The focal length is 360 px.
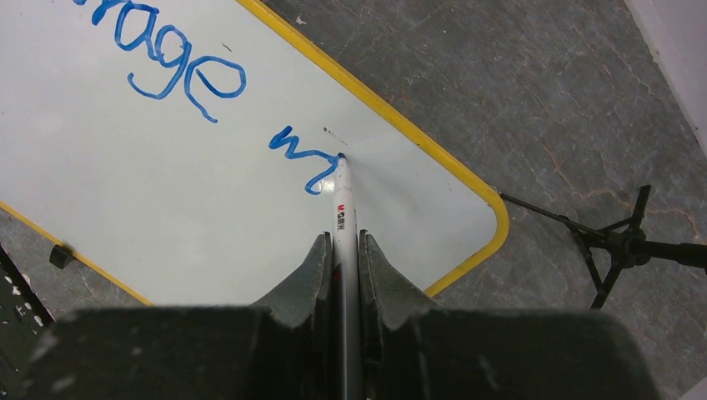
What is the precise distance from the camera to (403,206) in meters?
0.195

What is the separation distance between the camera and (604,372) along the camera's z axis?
0.030 metres

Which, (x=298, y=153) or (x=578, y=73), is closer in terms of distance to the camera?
(x=298, y=153)

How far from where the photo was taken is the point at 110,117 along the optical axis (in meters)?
0.221

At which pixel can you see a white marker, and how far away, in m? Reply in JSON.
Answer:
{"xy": [343, 208], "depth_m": 0.154}

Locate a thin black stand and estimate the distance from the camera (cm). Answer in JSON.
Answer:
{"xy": [621, 242], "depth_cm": 34.1}

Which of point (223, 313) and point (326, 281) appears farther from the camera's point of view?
point (326, 281)

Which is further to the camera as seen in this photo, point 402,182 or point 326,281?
point 402,182

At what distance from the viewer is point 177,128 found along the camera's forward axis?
21.0cm

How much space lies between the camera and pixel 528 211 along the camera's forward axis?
1.319 feet

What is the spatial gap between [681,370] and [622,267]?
8.44 inches

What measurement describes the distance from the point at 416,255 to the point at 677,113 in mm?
441

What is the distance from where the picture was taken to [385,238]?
207mm

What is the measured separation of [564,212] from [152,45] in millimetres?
421

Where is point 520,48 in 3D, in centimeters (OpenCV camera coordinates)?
(18.9, -17.1, 40.1)

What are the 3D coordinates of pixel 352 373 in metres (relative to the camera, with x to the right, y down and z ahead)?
(0.000, 0.041, 0.086)

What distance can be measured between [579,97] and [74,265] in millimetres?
556

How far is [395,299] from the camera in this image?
0.266 ft

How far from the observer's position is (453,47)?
39.0 centimetres
